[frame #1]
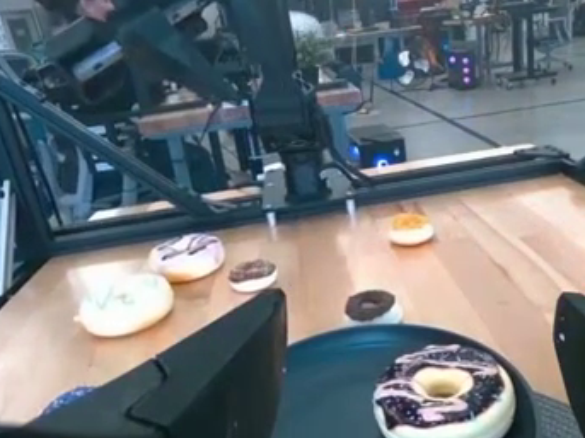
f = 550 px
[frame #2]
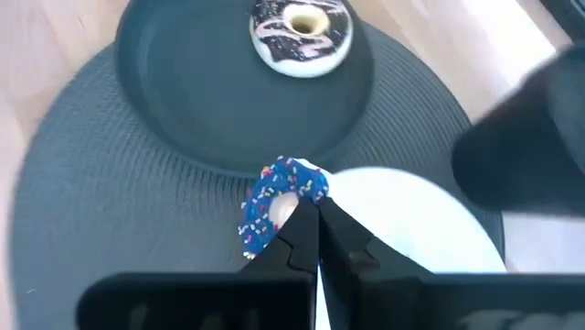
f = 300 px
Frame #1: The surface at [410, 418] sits 305 mm from the camera.
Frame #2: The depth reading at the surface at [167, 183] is 215 mm.
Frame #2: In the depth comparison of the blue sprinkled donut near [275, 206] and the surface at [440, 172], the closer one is the blue sprinkled donut near [275, 206].
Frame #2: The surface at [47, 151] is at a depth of 205 mm.
